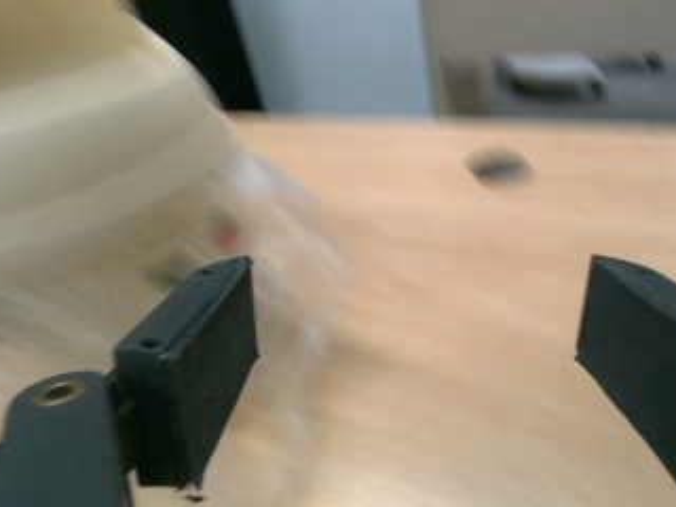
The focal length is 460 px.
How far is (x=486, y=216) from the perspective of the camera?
32.1 cm

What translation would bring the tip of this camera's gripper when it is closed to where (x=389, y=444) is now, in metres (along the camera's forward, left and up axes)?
(0.101, -0.005, -0.081)

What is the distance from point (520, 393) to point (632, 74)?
2.02 m

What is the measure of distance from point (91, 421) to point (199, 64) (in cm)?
184.1

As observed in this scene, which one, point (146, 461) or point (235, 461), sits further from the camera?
point (235, 461)

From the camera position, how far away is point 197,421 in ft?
0.24

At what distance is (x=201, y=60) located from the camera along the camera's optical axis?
1.69 meters

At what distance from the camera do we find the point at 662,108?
148.7cm

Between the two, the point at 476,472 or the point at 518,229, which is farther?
the point at 518,229

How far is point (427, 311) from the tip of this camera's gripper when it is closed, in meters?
0.16

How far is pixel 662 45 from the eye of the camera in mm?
1103

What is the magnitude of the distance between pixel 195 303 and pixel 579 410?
191 millimetres

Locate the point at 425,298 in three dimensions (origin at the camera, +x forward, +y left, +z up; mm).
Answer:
(276, -54, -28)

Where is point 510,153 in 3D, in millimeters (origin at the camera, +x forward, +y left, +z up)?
(380, -147, 86)

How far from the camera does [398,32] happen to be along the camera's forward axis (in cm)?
153.5

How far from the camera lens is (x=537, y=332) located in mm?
238

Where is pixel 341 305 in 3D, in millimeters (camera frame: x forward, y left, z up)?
(290, -3, -33)

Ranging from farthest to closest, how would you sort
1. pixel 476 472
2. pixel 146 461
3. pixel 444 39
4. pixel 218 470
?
pixel 444 39 → pixel 218 470 → pixel 476 472 → pixel 146 461

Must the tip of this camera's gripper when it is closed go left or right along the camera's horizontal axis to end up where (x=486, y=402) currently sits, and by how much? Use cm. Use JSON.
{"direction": "right", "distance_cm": 5.3}

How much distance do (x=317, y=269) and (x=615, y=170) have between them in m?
0.23

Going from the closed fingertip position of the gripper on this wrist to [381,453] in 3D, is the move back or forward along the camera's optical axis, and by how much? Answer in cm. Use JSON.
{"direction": "forward", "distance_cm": 10.0}

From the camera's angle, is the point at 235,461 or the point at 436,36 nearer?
the point at 235,461

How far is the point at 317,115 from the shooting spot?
1.91 metres

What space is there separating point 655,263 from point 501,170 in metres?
0.14

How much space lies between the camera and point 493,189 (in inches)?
13.56

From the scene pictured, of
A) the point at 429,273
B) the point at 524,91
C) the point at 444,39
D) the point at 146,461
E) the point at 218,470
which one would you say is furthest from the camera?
the point at 524,91

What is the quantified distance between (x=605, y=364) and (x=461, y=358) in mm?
155
